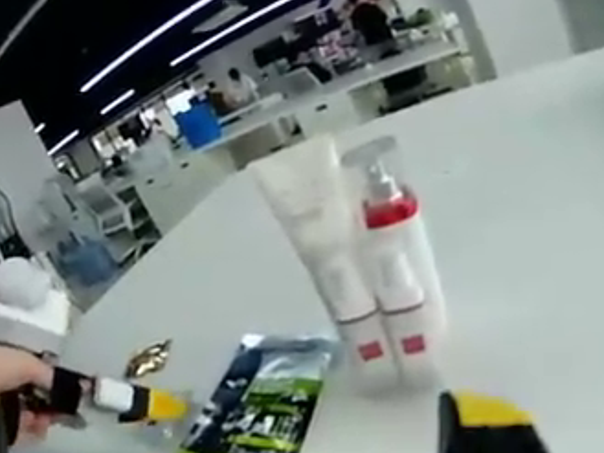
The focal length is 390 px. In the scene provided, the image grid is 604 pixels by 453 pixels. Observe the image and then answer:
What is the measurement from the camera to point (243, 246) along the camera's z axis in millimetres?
660

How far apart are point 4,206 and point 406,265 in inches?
186.11

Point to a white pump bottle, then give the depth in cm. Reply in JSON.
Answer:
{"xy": [393, 263], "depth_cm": 22.5}

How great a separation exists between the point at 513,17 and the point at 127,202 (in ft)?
11.714

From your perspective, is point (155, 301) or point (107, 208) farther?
point (107, 208)

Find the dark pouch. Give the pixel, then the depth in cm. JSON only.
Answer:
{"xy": [261, 409], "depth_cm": 29.3}

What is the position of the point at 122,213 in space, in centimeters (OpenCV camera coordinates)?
(-164.0, -12.4, 325.8)

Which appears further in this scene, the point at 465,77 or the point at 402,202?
the point at 465,77

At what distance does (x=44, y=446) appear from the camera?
1.071 ft

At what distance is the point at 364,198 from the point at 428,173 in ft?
1.267

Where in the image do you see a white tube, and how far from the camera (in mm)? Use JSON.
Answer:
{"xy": [313, 235], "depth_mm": 258}

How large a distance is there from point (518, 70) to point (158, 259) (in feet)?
8.432

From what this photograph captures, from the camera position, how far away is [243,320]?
444 mm

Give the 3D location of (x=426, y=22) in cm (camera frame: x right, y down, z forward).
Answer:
(185.7, -275.8, 460.8)

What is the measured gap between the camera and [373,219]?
0.252 m

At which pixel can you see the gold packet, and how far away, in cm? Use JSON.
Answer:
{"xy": [149, 356], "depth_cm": 44.6}

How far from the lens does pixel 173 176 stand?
9.369 ft

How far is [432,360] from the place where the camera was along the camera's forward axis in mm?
239

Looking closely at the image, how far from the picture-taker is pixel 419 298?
0.732 ft

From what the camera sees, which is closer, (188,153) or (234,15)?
(188,153)

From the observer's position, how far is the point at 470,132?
681 millimetres
